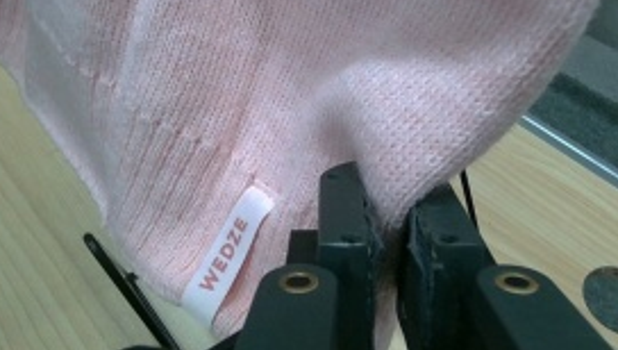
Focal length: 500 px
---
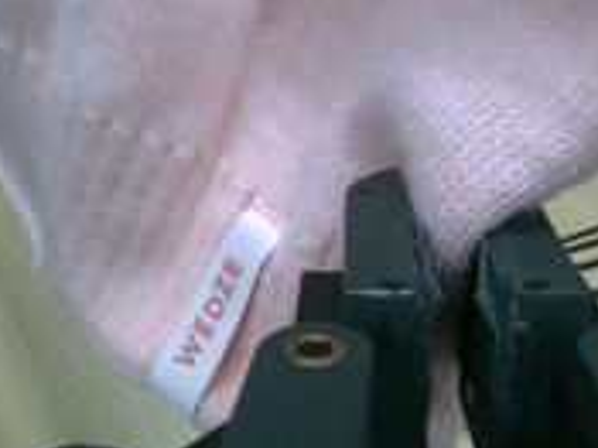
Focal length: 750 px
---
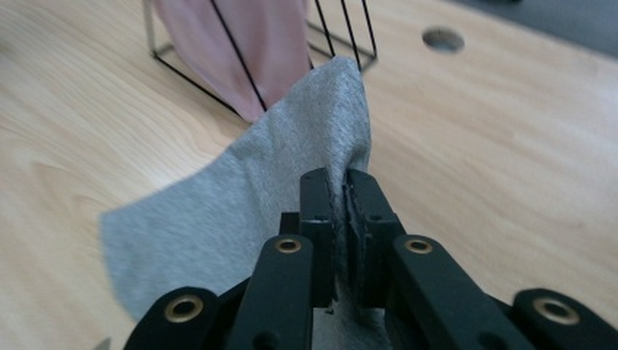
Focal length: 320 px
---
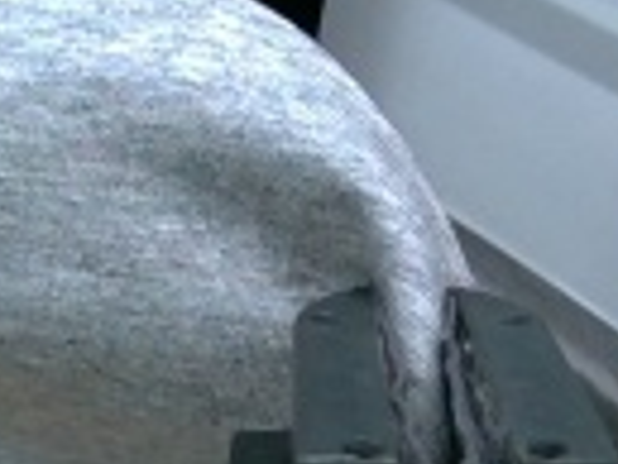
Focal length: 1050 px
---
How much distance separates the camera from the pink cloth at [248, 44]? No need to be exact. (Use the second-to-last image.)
244 mm
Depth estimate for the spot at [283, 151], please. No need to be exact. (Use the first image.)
139 mm
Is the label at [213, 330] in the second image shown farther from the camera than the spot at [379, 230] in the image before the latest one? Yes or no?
yes
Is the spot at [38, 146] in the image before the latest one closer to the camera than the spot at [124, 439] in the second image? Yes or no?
yes
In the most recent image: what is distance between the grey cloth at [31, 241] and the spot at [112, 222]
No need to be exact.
10 mm
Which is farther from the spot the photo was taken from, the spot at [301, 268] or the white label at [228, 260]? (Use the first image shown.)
the white label at [228, 260]
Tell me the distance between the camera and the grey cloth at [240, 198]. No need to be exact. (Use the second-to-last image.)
243 mm
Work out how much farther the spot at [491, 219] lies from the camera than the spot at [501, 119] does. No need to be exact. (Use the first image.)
275 mm
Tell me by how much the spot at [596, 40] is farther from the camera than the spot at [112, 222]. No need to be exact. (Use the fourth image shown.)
1312 mm
